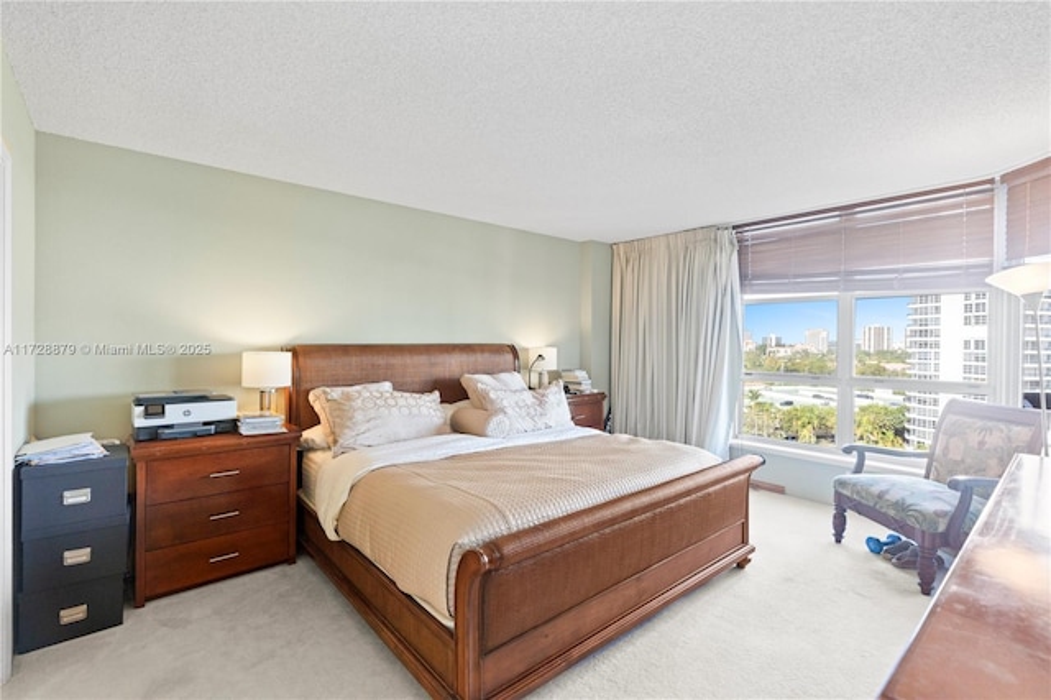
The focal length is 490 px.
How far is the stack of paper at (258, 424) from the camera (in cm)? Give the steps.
Edge pixels: (236, 426), (284, 422)
Real size ≈ 27.5 cm
Size in pixels = √((284 - 236)² + (426 - 422)²) = 48 px
Distance = focal length · real size / size in pixels = 490 · 27.5 / 48 = 280.7 cm
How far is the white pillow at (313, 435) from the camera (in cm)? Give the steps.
Edge pixels: (300, 439), (331, 439)
Real size ≈ 19.5 cm
Size in pixels = 331 - 300 = 31 px
Distance = focal length · real size / size in pixels = 490 · 19.5 / 31 = 308.2 cm
